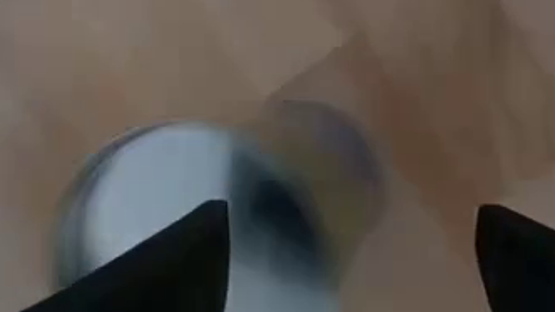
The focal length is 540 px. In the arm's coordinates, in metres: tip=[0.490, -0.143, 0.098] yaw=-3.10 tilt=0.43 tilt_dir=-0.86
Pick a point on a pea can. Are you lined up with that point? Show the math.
Pea can: at (276, 304)
Where the gripper would land: (415, 185)
Gap right in the image ≈ -0.020 m
Gap up in the image ≈ -0.016 m
Image right, in the arm's axes = (cos(yaw), sin(yaw)) = (cos(-3.10), sin(-3.10)) = (-0.999, -0.042)
Image up, in the arm's axes = (-sin(yaw), cos(yaw)) = (0.042, -0.999)
Move = gap right × image right + gap up × image up = -0.020 × (-0.999, -0.042) + (-0.016) × (0.042, -0.999) = (0.019, 0.017) m
Target = tip + move = (0.490, -0.143) + (0.019, 0.017) = (0.509, -0.126) m
Length of the move = √(0.019² + 0.017²) = 0.025 m
Lined up (within 0.02 m)? 0.025 ≥ 0.02, so no
